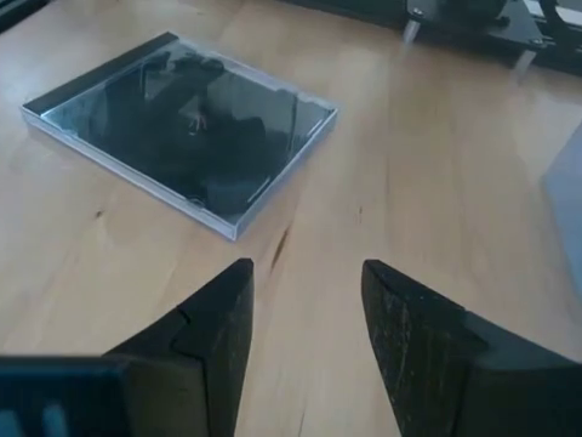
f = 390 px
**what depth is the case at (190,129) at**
0.236 m

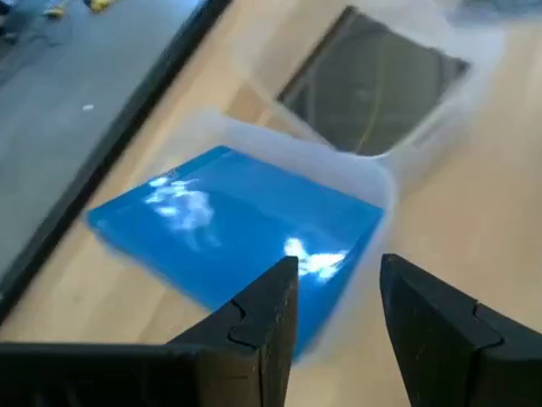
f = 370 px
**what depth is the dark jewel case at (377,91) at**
0.348 m

